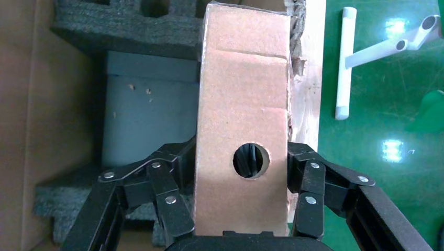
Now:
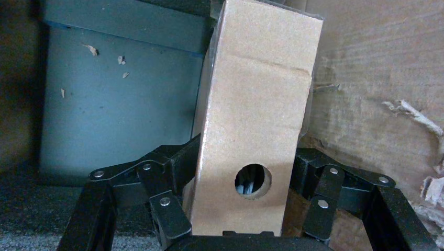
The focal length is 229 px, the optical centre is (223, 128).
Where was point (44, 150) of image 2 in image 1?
[104, 151]
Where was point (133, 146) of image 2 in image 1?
[158, 146]
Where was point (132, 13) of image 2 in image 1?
[153, 63]
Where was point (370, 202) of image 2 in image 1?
on the gripper
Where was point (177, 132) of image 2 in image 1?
[185, 135]
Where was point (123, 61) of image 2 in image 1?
[149, 92]
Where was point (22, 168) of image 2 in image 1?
[92, 162]
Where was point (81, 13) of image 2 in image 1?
[125, 67]
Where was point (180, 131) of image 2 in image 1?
[187, 134]
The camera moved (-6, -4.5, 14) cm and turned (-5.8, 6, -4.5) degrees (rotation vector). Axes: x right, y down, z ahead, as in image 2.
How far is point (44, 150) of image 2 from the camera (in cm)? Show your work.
Match in image 1: (104, 151)
Lens distortion: small
Corrected for the turn = (104, 151) rotated by (5.8, -6, 4.5) degrees = (71, 118)
Disparity in y = 118 - 150 = -32 px
Pixels from centre = 118 - 128 = -10 px
Depth = (focal length · move down - pixels from centre · move ahead) / disparity = (229 · (-4.5) - (-10) · 14) / (-32) = (-1030.5 - (-140)) / (-32) = -890.5 / (-32) = 27.8 cm
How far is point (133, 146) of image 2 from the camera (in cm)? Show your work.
Match in image 1: (158, 146)
Lens distortion: small
Corrected for the turn = (158, 146) rotated by (5.8, -6, 4.5) degrees = (131, 117)
Disparity in y = 117 - 146 = -29 px
Pixels from centre = 117 - 128 = -11 px
Depth = (focal length · move down - pixels from centre · move ahead) / disparity = (229 · (-4.5) - (-11) · 14) / (-29) = (-1030.5 - (-154)) / (-29) = -876.5 / (-29) = 30.2 cm
